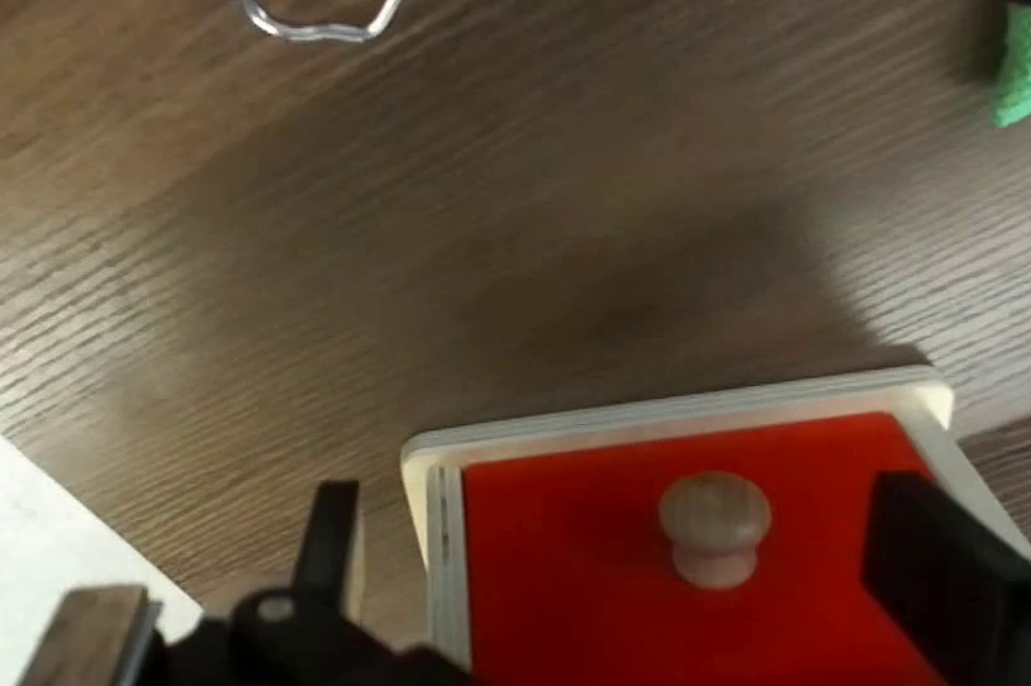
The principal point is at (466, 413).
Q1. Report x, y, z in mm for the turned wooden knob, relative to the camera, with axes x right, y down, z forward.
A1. (53, 20, 198)

